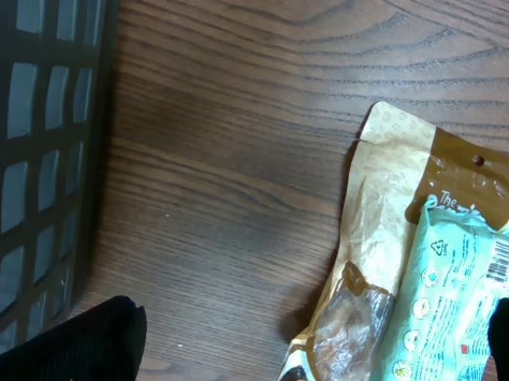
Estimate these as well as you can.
1. For the brown snack bag at (x=419, y=166) to come late in a sideways sweep across the picture, which side should the sweep start on, left or right?
left
2. Which of the gripper's sides, left or right, faces the teal packet at (x=467, y=257) from the wrist camera's view?
right
3. Suppose the right side of the image were blacked out. Would the teal packet at (x=467, y=257) be hidden?
yes
